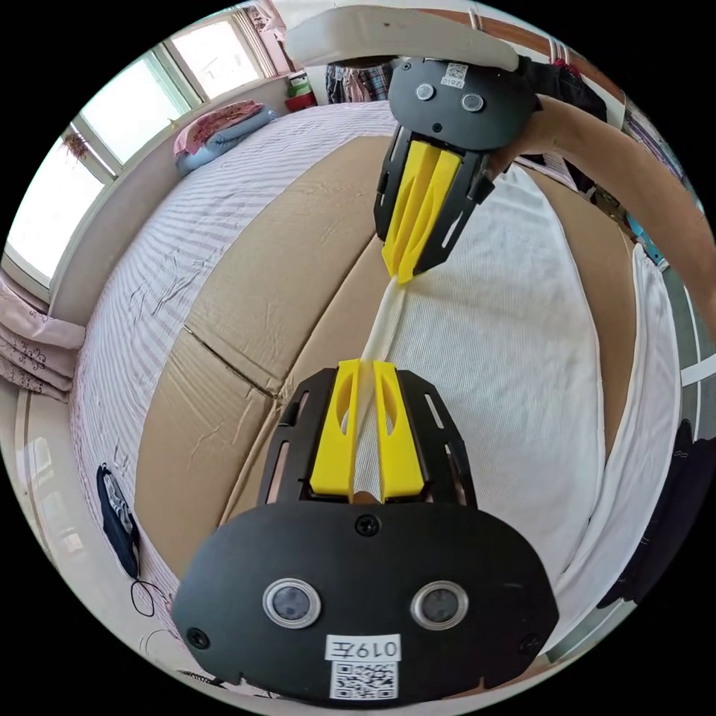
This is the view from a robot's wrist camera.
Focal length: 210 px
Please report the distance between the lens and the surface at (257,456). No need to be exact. 25 cm
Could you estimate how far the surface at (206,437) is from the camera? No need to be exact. 27 cm
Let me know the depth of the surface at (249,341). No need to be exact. 29 cm
